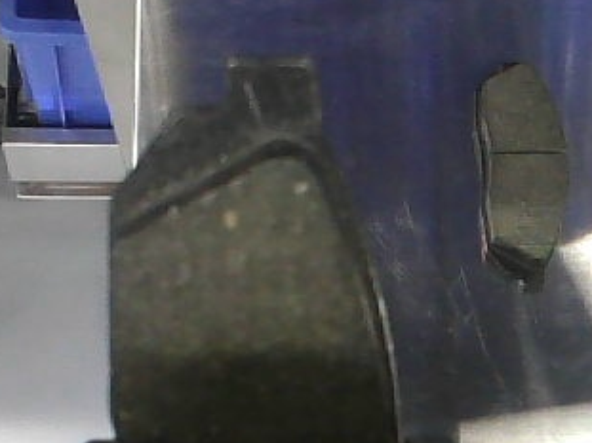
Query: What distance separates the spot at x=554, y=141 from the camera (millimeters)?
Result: The depth is 418 mm.
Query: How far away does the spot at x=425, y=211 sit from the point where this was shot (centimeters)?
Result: It's about 41.5 cm away.
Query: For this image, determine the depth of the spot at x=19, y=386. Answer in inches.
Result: Close to 46.5 in.
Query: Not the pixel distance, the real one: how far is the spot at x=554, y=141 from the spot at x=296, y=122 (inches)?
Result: roughly 12.8 in
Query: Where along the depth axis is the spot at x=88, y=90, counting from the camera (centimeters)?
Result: 88.7 cm from the camera.
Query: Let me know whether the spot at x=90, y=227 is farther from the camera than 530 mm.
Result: Yes
